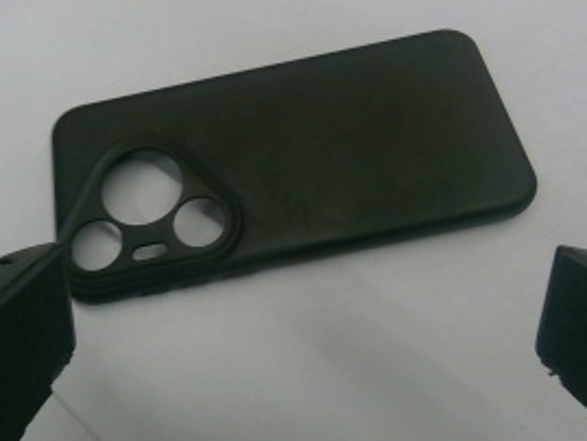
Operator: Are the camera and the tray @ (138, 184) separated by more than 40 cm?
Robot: Not in frame.
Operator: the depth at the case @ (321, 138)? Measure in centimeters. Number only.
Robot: 17.1
